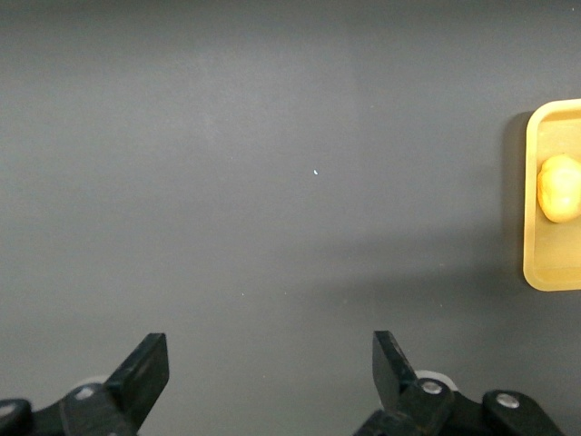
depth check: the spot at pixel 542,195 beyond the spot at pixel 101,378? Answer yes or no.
no

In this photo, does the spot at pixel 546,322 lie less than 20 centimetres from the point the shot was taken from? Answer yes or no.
no

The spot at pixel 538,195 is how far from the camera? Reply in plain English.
Close to 48.2 centimetres.

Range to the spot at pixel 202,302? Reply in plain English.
Approximately 55.1 centimetres.

